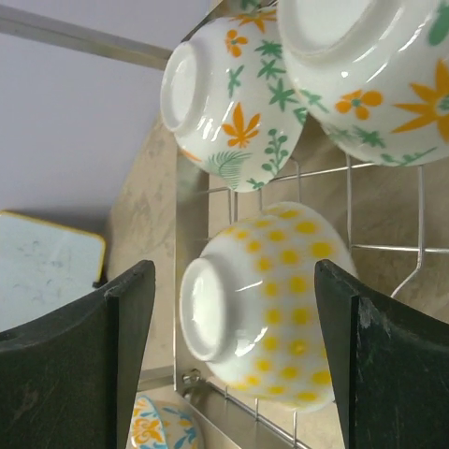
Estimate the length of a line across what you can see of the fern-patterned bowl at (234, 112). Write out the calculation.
True size ~ 10.4 cm
Edge pixels: (206, 24), (257, 189)
Size in the image = sqrt((257 - 206)**2 + (189 - 24)**2) = 173 px
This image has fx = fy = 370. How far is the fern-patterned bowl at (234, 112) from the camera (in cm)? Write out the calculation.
Depth = focal length * true size / size in the image = 370 * 10.4 / 173 = 22.2 cm
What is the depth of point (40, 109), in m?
0.498
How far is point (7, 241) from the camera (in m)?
0.705
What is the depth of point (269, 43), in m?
0.204
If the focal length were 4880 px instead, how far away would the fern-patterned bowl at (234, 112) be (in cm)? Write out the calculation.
Depth = focal length * true size / size in the image = 4880 * 10.4 / 173 = 293.4 cm
